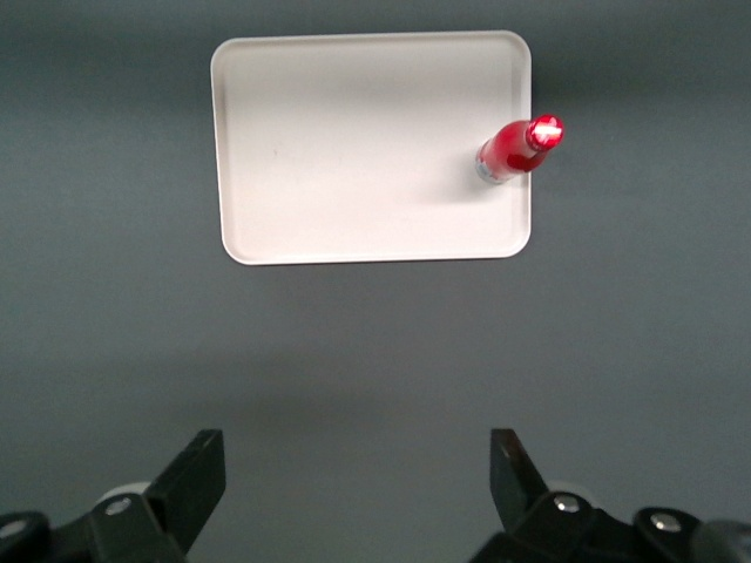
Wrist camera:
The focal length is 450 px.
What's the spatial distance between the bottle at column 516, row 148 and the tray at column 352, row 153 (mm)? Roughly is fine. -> 215 mm
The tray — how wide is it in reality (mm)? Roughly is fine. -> 271 mm
